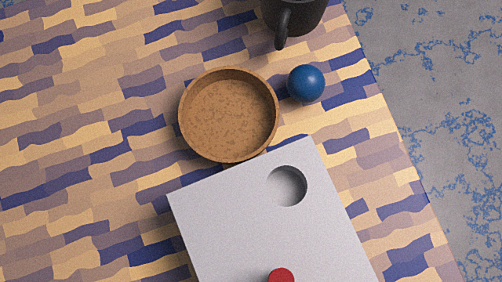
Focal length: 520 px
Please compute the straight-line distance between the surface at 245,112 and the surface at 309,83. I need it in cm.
7.5
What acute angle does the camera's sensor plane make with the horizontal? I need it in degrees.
14
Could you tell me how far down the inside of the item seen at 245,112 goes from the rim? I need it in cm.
2.3
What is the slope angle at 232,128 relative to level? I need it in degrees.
0
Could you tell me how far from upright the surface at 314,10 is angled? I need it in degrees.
4
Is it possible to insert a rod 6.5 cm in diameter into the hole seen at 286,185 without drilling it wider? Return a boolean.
False
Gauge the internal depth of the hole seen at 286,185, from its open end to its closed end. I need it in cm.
2.2
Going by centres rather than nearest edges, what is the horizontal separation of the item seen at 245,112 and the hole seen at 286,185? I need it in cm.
9.5
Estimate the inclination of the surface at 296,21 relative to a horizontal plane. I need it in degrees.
86
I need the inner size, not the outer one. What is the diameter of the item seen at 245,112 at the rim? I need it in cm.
9.4
